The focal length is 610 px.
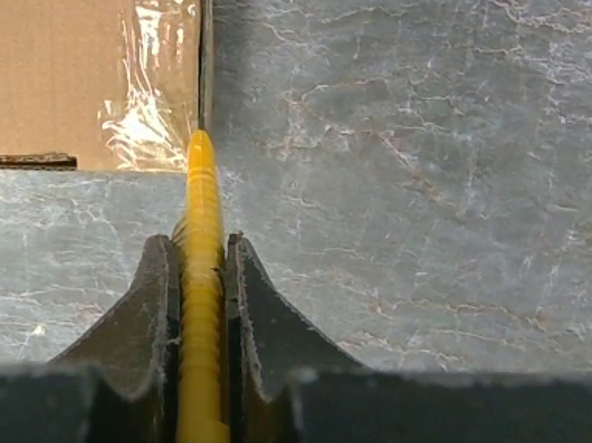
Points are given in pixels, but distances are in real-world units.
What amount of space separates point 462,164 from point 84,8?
0.152 metres

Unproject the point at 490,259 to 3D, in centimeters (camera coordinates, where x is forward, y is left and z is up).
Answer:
(25.8, -7.7, -1.5)

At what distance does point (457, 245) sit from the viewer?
0.835 ft

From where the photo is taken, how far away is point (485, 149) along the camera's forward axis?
0.243 metres

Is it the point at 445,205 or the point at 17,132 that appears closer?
the point at 17,132

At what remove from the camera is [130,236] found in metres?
0.236

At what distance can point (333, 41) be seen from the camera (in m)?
0.222

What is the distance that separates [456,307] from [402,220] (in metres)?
0.046

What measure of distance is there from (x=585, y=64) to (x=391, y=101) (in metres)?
0.073

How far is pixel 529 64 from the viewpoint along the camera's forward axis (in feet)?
0.767

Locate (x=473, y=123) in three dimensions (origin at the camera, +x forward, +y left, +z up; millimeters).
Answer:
(238, -67, 38)

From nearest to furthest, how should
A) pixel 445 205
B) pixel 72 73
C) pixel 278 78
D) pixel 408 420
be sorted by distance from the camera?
pixel 408 420 < pixel 72 73 < pixel 278 78 < pixel 445 205

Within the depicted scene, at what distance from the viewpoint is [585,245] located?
0.858ft

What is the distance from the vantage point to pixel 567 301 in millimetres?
269

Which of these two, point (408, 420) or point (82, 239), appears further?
point (82, 239)

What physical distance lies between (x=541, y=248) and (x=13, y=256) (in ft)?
0.699

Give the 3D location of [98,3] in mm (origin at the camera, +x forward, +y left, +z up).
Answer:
(185, 63, 70)

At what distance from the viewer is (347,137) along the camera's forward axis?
23.4 centimetres

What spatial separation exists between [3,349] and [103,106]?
122 mm

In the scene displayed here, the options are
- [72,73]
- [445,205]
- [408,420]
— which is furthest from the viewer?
[445,205]

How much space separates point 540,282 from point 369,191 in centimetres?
8.3

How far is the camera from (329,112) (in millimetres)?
230

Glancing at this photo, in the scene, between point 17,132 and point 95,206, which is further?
point 95,206
